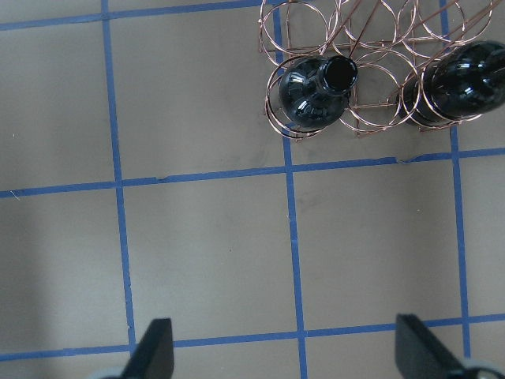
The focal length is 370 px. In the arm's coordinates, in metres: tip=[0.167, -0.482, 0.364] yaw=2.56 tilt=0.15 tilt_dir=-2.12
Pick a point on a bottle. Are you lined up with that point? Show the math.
Bottle: at (316, 84)
Going straight down, the gripper lands at: (265, 239)
Gap right in the picture ≈ 0.040 m
Gap up in the picture ≈ 0.145 m
Picture right, in the arm's axes = (cos(yaw), sin(yaw)) = (cos(2.56), sin(2.56)) = (-0.836, 0.549)
Picture up, in the arm's axes = (-sin(yaw), cos(yaw)) = (-0.549, -0.836)
Move = gap right × picture right + gap up × picture up = 0.040 × (-0.836, 0.549) + 0.145 × (-0.549, -0.836) = (-0.113, -0.099) m
Target = tip + move = (0.167, -0.482) + (-0.113, -0.099) = (0.054, -0.581) m
Length of the move = √((-0.113)² + (-0.099)²) = 0.150 m
Lined up (within 0.02 m)? 0.150 ≥ 0.02, so no
